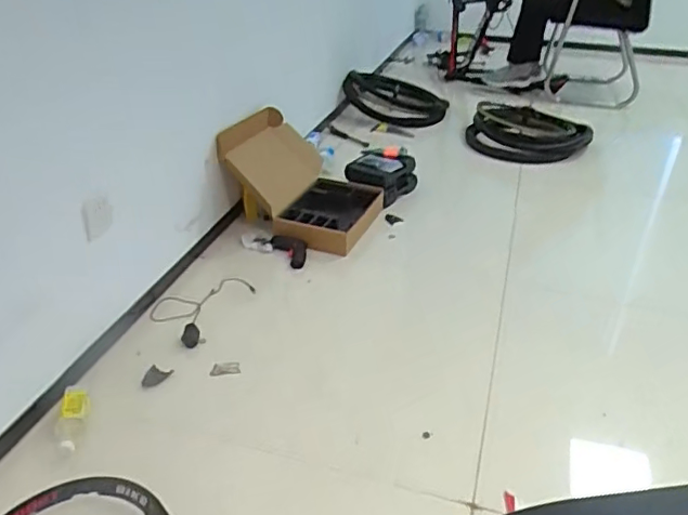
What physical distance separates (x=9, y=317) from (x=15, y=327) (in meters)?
0.073

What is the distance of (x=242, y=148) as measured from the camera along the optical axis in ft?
6.755

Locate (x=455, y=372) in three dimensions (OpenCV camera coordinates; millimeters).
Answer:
(269, 278, 1475)

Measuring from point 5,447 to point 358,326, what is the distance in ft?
2.863

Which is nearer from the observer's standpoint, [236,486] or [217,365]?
[236,486]

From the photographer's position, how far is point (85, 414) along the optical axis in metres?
1.261

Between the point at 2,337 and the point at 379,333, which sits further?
the point at 379,333

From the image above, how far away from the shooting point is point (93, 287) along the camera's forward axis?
1.455 m

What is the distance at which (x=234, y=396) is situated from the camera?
1.441 m

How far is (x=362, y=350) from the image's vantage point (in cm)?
160.1

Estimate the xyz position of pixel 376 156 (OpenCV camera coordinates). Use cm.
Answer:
(12.3, -38.3, 231.5)

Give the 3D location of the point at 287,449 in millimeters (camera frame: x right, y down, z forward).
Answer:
(-123, 419, 1332)

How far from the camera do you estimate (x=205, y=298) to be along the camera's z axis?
5.668 ft

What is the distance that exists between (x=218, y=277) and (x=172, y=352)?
12.86 inches

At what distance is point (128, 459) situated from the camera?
49.21 inches

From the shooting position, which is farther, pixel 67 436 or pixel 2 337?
pixel 67 436

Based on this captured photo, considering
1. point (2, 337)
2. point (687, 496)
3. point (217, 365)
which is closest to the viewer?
point (687, 496)

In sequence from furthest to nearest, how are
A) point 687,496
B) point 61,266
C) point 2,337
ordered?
point 61,266, point 2,337, point 687,496

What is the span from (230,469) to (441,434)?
45.2 centimetres

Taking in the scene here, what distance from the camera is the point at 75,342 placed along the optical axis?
1413mm

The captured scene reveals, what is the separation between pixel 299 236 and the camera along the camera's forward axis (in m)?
1.947

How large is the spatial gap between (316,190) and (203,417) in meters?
1.028

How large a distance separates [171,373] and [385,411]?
0.520 m
